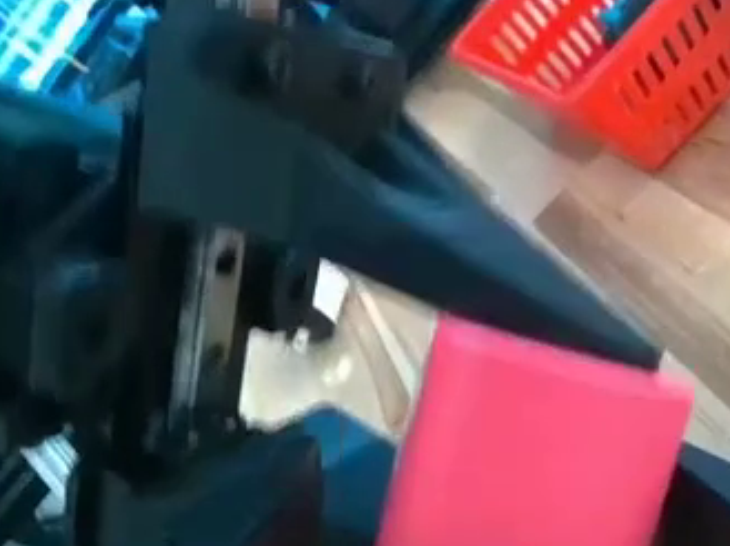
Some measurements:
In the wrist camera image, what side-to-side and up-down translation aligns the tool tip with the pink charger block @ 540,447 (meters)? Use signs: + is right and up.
0.003, 0.015
